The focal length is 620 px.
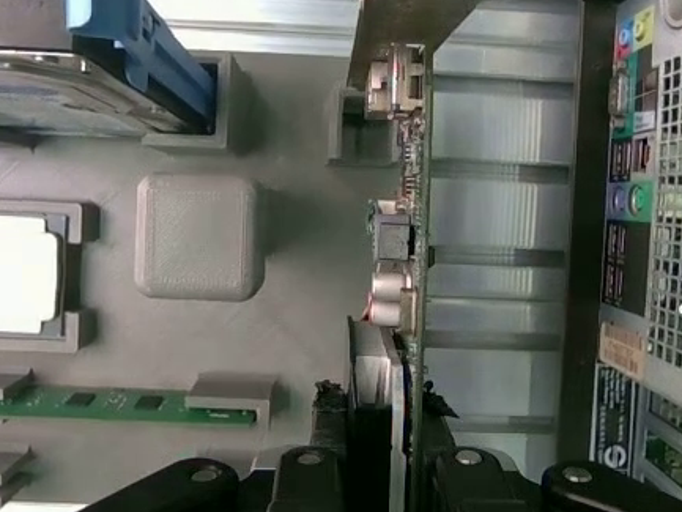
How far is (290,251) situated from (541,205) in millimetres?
119

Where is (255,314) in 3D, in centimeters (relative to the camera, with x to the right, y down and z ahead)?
(-3.9, 2.6, 28.6)

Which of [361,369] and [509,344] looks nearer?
[361,369]

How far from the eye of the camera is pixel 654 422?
26.2 centimetres

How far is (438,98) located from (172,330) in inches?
6.39

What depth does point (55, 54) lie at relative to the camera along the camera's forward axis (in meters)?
0.128

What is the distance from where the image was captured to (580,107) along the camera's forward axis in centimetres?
26.8

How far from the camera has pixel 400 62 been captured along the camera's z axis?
13.5cm

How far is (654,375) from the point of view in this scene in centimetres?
23.0

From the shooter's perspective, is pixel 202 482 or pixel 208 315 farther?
pixel 208 315

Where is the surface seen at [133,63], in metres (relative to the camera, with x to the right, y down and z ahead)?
(-0.051, -0.047, 0.150)

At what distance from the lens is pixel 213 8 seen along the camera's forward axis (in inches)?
11.00

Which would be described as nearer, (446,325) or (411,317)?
(411,317)

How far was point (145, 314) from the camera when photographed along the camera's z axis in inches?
11.17

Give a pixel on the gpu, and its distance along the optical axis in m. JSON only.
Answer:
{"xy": [400, 229], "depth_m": 0.147}

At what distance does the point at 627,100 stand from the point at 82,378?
268 mm

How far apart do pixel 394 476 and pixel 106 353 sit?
0.197 metres

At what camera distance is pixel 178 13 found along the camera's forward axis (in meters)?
0.279
